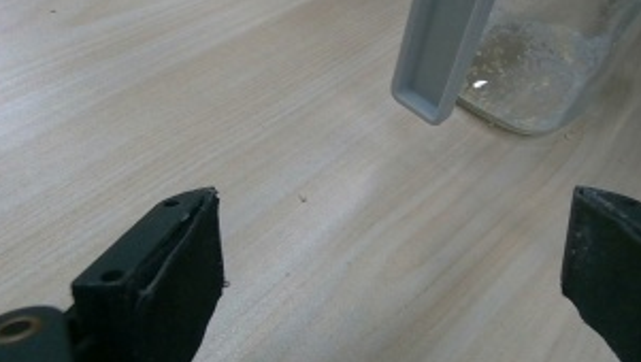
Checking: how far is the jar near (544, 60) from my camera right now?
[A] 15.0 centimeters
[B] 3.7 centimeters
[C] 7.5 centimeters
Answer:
A
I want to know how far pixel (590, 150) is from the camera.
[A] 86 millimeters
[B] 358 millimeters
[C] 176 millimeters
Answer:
C
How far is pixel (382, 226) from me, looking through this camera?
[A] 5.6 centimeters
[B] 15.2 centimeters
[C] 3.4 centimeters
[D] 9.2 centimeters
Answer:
B
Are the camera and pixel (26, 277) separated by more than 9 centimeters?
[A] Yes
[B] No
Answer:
A
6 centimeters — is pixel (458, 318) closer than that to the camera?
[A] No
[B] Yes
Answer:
A
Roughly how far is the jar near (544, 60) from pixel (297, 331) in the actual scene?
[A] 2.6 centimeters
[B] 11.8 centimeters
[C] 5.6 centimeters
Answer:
B
